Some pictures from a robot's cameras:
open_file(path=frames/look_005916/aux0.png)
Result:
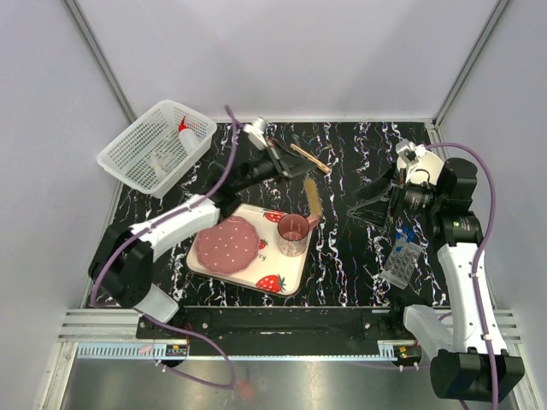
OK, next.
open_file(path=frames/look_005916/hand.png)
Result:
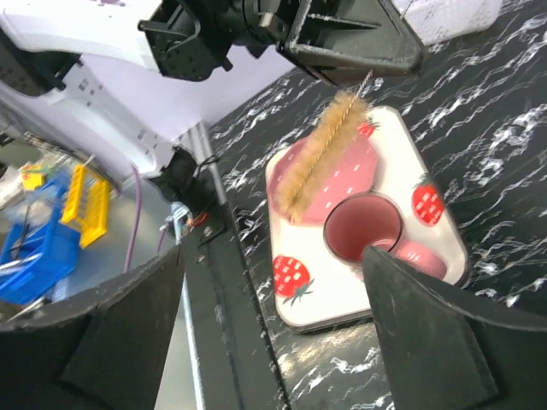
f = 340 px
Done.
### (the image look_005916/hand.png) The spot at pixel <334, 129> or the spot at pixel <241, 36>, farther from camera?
It would be the spot at pixel <241, 36>.

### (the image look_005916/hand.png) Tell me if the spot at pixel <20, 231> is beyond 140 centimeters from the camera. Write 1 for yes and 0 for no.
0

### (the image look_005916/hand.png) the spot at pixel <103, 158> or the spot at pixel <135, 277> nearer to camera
It looks like the spot at pixel <135, 277> is nearer.

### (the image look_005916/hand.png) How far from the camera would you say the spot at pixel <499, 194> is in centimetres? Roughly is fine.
It's 43 centimeters away.

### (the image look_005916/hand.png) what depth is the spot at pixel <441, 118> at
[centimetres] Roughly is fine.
Estimated at 54 centimeters.

